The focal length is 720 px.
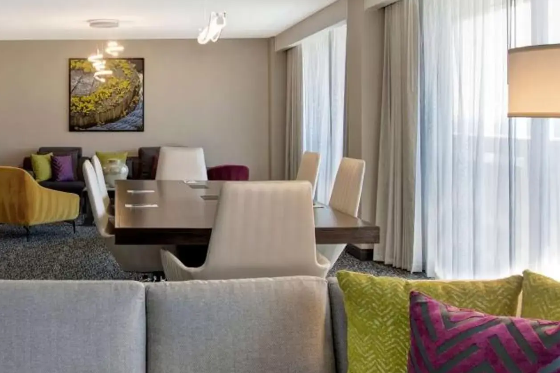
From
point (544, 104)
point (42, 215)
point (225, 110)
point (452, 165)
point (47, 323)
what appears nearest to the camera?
point (47, 323)

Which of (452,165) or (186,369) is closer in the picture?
(186,369)

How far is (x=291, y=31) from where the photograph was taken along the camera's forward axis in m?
9.00

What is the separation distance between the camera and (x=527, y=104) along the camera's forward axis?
8.19 ft

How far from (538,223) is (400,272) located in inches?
72.9

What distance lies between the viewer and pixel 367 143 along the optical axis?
6423mm

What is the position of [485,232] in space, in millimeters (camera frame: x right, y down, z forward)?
(1262, 280, 4898)

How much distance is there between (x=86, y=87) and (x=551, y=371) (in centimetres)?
894

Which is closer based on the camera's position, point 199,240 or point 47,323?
point 47,323

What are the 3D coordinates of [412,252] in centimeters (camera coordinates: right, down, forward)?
(98, 50, 584)

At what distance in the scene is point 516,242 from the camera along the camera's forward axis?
14.9 ft

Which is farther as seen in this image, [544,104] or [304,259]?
[304,259]

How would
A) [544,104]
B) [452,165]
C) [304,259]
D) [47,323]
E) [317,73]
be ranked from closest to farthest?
[47,323]
[544,104]
[304,259]
[452,165]
[317,73]

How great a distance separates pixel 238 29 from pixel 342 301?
7.34 meters

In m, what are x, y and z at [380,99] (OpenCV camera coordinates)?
(0.82, -0.74, 6.30)

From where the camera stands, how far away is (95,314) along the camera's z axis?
202 cm

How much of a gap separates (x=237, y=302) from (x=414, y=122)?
383 cm

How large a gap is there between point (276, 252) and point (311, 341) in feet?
3.31

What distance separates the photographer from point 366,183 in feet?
21.1

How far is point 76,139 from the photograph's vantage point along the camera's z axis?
9.89 metres

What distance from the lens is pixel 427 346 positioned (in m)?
1.83

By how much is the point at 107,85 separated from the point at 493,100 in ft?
21.0

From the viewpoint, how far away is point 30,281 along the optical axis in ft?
7.06
